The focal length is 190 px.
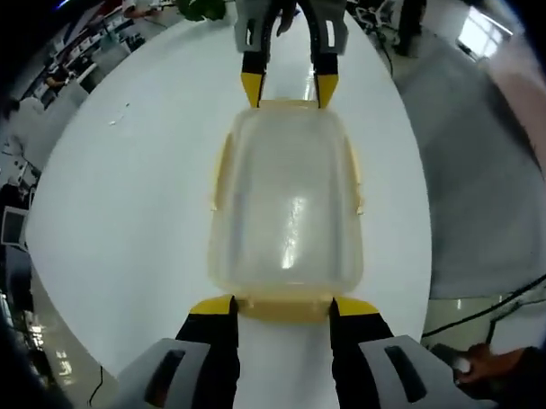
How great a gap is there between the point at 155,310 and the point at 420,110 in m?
0.575

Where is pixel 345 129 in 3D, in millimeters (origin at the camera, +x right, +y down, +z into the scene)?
(97, -101, 229)

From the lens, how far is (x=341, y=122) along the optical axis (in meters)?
0.230

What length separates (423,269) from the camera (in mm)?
160

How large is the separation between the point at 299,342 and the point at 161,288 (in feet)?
0.507

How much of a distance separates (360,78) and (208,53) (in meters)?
0.377

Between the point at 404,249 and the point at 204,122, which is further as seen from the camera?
the point at 204,122

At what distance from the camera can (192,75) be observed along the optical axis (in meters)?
0.313

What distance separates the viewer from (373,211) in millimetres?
188

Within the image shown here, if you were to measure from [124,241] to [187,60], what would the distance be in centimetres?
45.6

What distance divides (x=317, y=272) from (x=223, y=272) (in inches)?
3.55

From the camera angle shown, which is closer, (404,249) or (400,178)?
(404,249)

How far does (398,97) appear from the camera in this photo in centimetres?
26.4

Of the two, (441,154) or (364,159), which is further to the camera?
(441,154)

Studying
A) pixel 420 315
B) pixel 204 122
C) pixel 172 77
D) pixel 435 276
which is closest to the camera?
pixel 420 315

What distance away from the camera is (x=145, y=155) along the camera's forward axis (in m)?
0.238

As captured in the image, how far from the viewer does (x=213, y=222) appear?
0.189 m

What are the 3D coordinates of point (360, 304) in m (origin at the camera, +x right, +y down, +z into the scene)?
(0.048, 0.055, 0.087)

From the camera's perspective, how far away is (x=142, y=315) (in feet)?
0.514

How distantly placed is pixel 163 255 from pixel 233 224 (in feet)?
0.309

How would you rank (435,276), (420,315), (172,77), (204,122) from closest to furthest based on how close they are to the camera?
(420,315), (435,276), (204,122), (172,77)

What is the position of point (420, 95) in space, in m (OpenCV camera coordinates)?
(0.316, -0.240, 0.268)

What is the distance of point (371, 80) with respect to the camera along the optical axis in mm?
282
